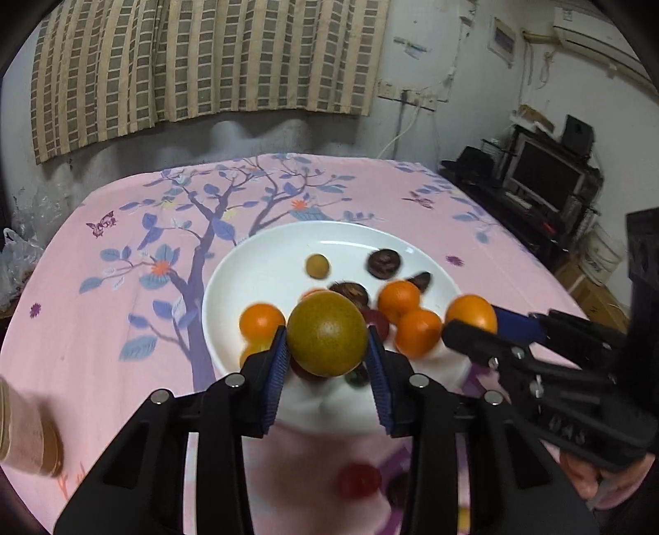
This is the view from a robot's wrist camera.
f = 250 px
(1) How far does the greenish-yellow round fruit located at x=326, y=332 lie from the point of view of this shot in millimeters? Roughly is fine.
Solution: 116
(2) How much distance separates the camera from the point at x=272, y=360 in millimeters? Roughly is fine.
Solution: 93
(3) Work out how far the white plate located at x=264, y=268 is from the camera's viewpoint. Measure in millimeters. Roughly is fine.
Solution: 273
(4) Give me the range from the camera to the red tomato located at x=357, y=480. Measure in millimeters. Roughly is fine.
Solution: 121
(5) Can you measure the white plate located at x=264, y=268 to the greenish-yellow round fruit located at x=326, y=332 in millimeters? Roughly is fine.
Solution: 174
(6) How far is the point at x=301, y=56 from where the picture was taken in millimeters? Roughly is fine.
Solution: 675
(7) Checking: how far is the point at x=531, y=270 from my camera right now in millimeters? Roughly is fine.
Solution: 342
